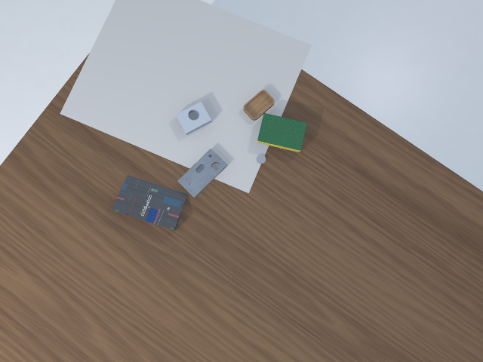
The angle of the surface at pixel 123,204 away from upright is 71°.
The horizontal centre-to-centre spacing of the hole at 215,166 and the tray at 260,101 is 17.6cm.
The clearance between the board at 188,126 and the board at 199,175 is 5.6cm.
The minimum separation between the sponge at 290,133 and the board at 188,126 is 11.3cm.
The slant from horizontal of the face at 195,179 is 0°.
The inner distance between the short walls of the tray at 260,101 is 6.3cm.
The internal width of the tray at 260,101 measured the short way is 3.7cm.
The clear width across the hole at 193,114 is 2.5cm.
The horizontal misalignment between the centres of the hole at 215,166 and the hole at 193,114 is 12.9cm.
